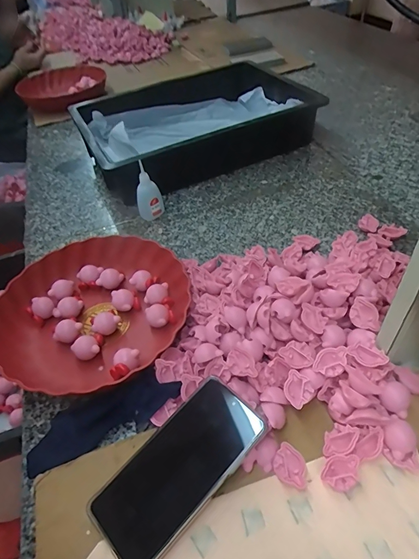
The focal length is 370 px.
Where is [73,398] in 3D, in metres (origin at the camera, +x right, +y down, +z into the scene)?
(-0.150, 0.131, 0.413)

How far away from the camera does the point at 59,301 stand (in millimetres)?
481

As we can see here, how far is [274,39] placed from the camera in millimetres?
1167

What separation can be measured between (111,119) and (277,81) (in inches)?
13.97

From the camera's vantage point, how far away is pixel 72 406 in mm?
406

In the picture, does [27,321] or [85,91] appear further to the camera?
[85,91]

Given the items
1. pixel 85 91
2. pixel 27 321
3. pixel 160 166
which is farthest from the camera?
pixel 85 91

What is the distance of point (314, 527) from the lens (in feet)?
1.037

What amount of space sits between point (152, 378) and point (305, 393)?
0.505 feet

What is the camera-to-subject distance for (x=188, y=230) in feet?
1.987

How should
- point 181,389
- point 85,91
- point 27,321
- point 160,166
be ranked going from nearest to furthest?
point 181,389
point 27,321
point 160,166
point 85,91

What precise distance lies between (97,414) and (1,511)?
2.089 ft

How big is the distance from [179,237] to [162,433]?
1.059ft

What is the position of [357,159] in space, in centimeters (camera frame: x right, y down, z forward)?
(28.0, -22.7, 70.5)

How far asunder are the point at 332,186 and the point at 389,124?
26.5 centimetres

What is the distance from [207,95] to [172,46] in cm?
46.7

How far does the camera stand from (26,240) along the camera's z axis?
2.009 ft

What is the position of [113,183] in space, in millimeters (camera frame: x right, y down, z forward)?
(-166, -166, 649)

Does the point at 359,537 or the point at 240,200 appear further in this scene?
the point at 240,200

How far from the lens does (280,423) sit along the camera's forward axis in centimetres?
35.8

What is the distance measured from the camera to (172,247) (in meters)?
0.583

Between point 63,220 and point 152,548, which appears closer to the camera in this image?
point 152,548

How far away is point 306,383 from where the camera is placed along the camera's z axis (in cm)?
37.0
